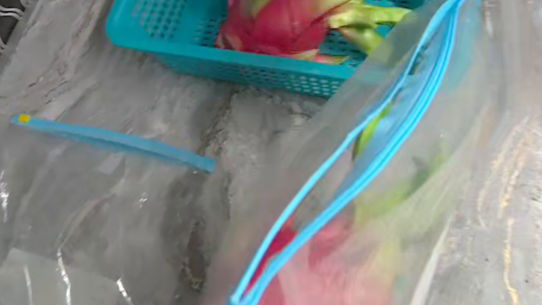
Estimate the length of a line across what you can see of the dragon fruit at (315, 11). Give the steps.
Actual size ≈ 17.9 cm
Edges: (226, 17), (402, 7)
Size in pixels = √((402 − 226)² + (17 − 7)²) = 176 px
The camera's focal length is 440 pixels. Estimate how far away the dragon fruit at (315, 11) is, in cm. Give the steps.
Depth = focal length × actual size ÷ size in pixels = 440 × 17.9 ÷ 176 = 44.7 cm
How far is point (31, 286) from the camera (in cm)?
46.4
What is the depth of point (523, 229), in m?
0.388
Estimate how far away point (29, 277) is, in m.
0.470
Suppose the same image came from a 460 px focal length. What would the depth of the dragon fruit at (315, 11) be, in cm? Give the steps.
Depth = focal length × actual size ÷ size in pixels = 460 × 17.9 ÷ 176 = 46.8 cm
